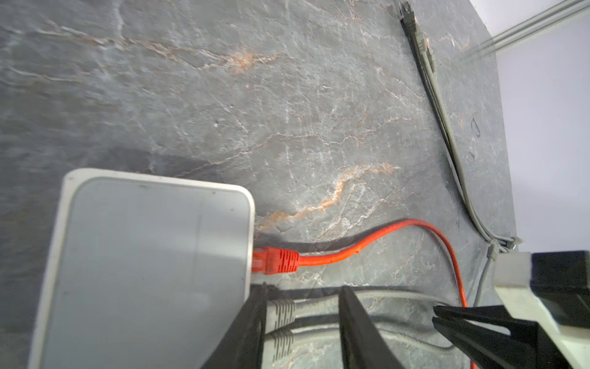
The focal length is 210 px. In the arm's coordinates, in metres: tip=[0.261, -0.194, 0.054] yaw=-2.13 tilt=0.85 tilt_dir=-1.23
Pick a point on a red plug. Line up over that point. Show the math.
Red plug: at (273, 260)
Going straight down, the gripper lands at: (257, 280)
Offset right in the picture ≈ 0.001 m
Offset up in the picture ≈ 0.013 m
Picture right, in the arm's axes = (cos(yaw), sin(yaw)) = (cos(-2.13), sin(-2.13)) = (-0.531, -0.848)
Picture up, in the arm's axes = (-sin(yaw), cos(yaw)) = (0.848, -0.531)
Move = offset right · picture right + offset up · picture up = 0.001 · (-0.531, -0.848) + 0.013 · (0.848, -0.531) = (0.010, -0.008) m
New position = tip + move = (0.261, -0.194) + (0.010, -0.008) = (0.271, -0.202) m
Length of the move = √(0.010² + (-0.008)²) = 0.013 m
Lined up before the move (within 0.02 m)? 0.013 < 0.02, so yes
